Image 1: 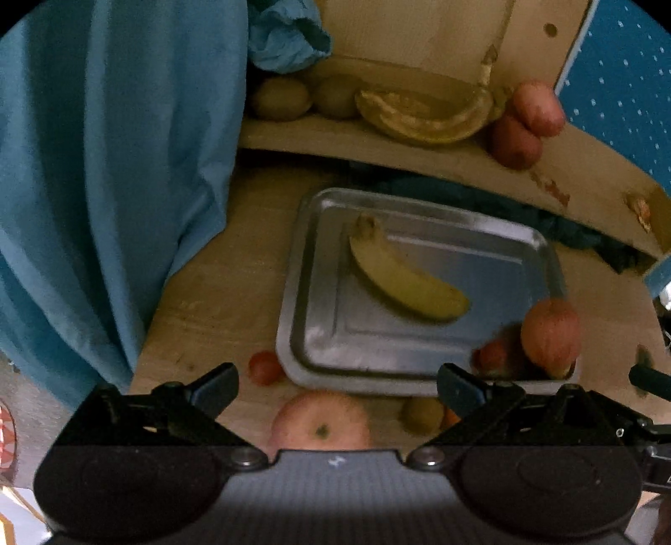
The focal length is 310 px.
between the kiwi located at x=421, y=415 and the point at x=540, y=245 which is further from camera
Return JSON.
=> {"value": "point at x=540, y=245"}
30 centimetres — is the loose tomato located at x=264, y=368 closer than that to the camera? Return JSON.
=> {"value": true}
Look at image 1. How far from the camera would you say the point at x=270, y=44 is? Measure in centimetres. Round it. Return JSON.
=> {"value_cm": 23}
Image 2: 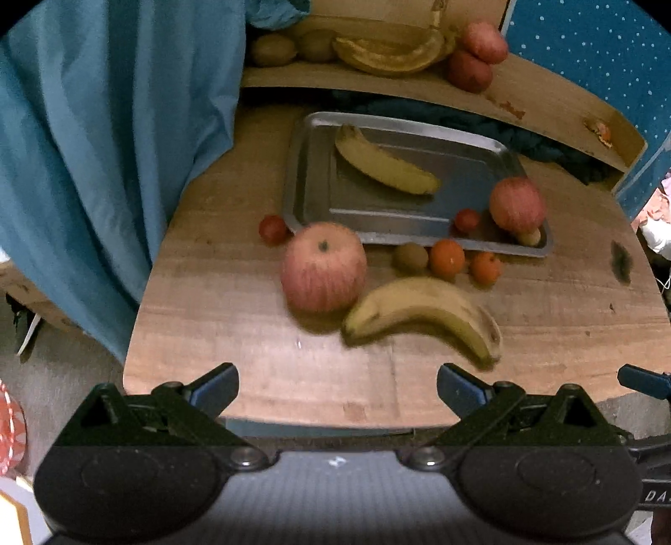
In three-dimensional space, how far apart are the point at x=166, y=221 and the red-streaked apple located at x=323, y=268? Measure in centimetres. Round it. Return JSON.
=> {"value_cm": 18}
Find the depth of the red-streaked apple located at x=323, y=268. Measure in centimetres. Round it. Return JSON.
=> {"value_cm": 20}
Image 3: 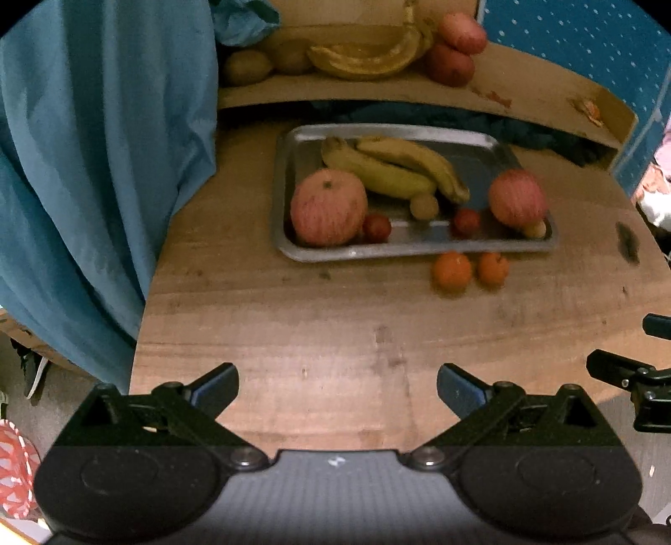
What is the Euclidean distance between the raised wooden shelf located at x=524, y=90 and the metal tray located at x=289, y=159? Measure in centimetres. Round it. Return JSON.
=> {"value_cm": 40}
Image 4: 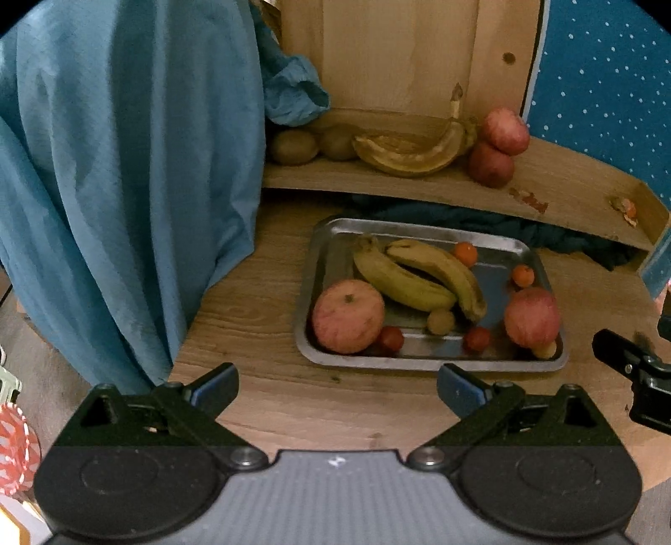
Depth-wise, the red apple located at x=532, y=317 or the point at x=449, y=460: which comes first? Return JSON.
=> {"value": "point at x=449, y=460"}
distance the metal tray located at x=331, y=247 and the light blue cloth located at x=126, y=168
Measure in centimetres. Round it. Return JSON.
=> {"value_cm": 24}
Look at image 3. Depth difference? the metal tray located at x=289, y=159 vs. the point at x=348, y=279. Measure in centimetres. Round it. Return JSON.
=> {"value_cm": 6}
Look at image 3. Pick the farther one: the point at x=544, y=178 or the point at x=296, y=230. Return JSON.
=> {"value": "point at x=544, y=178"}
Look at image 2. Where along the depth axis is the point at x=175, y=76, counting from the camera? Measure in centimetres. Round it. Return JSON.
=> {"value_cm": 21}
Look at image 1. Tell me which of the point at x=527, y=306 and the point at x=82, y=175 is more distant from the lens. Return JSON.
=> {"value": "point at x=527, y=306"}
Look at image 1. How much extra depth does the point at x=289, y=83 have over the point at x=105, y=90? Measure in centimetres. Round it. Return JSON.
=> {"value_cm": 15}
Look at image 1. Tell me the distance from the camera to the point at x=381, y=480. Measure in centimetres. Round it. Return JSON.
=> {"value_cm": 5}
